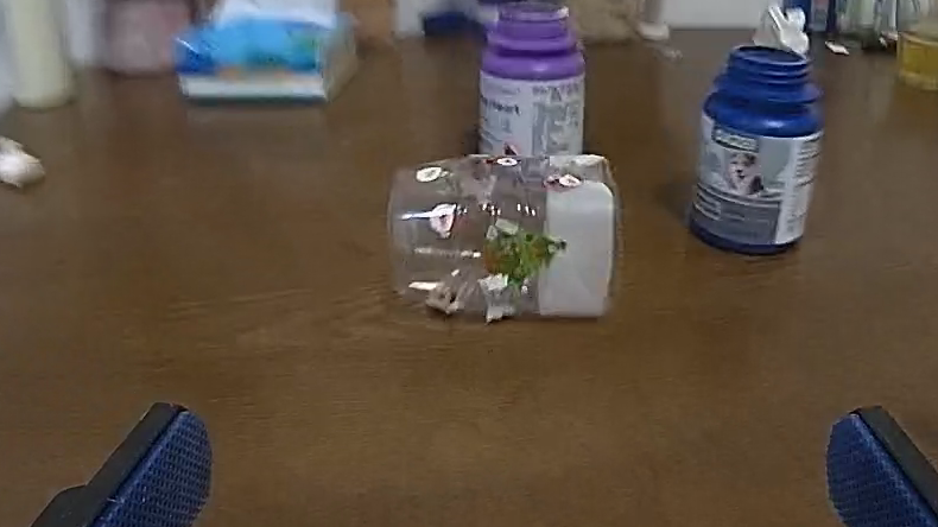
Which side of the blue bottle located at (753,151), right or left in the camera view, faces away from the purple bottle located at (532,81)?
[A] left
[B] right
[B] right
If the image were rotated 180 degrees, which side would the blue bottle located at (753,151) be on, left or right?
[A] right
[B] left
[B] left
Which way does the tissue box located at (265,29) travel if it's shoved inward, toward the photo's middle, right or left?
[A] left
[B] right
[B] right
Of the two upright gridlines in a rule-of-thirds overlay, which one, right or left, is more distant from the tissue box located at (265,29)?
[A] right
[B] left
[A] right
